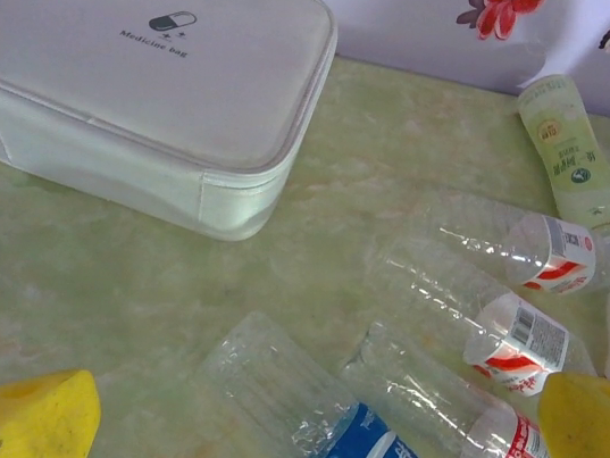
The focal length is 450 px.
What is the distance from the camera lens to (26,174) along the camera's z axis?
0.358 meters

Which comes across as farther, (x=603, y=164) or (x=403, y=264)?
(x=603, y=164)

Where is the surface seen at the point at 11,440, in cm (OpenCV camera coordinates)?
(-4.6, 3.3, 7.0)

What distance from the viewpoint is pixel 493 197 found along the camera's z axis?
0.475 meters

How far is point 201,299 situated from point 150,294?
3.8 cm

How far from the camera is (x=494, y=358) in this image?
13.20 inches

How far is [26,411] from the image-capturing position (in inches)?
2.90

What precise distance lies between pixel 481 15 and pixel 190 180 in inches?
15.71

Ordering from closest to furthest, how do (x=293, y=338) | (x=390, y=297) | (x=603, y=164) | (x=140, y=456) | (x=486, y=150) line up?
(x=140, y=456)
(x=293, y=338)
(x=390, y=297)
(x=603, y=164)
(x=486, y=150)

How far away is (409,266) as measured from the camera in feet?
1.320

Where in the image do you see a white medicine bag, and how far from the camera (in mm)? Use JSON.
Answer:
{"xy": [142, 77], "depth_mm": 317}

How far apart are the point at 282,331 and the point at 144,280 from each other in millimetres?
113

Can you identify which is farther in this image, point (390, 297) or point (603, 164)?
point (603, 164)

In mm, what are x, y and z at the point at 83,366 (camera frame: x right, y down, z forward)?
(-151, 94, 305)

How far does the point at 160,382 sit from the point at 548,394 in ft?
0.911

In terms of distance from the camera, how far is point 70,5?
0.332 m

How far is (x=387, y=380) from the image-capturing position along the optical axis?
317 mm

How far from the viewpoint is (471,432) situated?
0.296 metres
